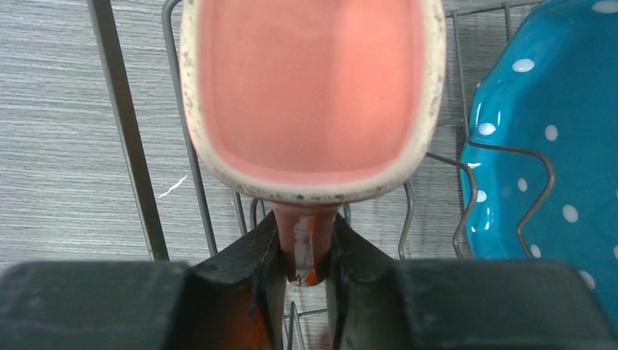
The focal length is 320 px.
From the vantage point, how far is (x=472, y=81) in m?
0.21

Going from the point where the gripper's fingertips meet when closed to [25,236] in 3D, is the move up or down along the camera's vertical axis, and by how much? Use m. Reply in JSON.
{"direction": "down", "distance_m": 0.026}

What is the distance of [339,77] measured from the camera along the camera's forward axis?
0.08m

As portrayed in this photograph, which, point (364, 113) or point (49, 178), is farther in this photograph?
point (49, 178)

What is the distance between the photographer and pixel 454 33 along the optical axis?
20.2 cm

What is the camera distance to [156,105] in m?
0.21

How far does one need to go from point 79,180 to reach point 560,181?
0.926 feet

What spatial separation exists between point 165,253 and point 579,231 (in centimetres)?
23.9

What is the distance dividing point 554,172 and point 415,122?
0.10m

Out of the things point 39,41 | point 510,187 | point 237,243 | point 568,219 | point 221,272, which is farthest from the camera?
point 39,41

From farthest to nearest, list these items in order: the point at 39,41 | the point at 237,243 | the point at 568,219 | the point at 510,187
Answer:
the point at 39,41 → the point at 510,187 → the point at 568,219 → the point at 237,243

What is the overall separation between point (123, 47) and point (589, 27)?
0.24 metres

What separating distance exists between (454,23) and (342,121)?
0.17m

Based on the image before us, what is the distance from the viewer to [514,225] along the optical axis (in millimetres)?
175

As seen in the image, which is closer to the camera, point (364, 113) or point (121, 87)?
point (364, 113)

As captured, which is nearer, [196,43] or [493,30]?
[196,43]

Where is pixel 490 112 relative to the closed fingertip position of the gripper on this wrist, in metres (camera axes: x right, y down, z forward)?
(0.100, -0.051, 0.020)

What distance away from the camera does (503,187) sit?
0.18 metres

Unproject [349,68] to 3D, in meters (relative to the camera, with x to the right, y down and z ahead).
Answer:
(0.009, -0.026, 0.077)

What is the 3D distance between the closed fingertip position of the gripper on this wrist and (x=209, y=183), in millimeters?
96

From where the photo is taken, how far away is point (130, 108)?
0.684 feet

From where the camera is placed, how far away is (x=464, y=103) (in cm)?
19.9

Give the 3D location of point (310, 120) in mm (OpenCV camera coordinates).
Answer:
(0, -14, 79)

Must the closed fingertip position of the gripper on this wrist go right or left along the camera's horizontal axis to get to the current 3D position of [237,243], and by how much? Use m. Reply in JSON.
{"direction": "left", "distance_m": 0.019}

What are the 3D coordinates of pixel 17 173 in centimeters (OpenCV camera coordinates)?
(-20.2, -0.2, 21.5)

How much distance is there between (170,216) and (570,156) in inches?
9.01

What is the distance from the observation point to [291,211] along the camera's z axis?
92 millimetres
